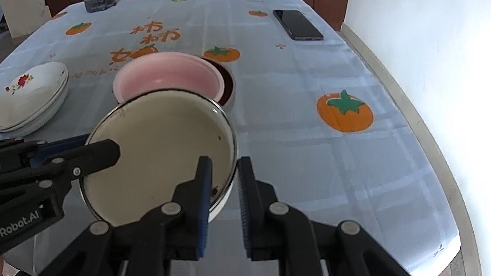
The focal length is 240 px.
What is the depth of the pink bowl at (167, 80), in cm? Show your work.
True size ≈ 12.9 cm
Edges: (115, 76), (234, 80)
Apparent size = √((234 - 115)² + (80 - 76)²) = 119 px
Distance from the camera = focal length · true size / apparent size = 240 · 12.9 / 119 = 26.0 cm
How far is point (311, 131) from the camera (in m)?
0.267
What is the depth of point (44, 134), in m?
0.266
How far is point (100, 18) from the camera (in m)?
0.619
